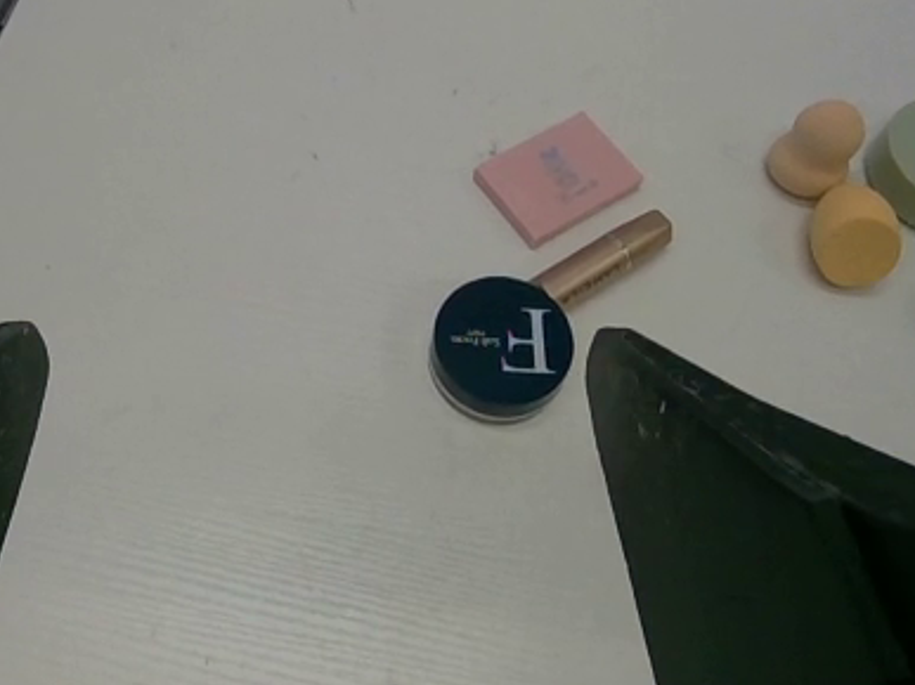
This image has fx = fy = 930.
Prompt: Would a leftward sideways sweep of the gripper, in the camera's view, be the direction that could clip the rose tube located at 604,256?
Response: no

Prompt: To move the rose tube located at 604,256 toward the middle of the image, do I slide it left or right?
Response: left

